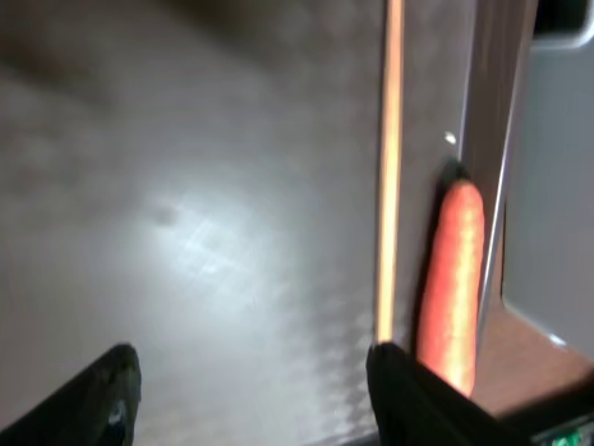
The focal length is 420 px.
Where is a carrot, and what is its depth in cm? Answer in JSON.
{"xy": [446, 336], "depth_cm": 20.5}
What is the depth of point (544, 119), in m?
0.167
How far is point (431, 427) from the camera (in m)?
0.065
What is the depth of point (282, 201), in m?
0.173
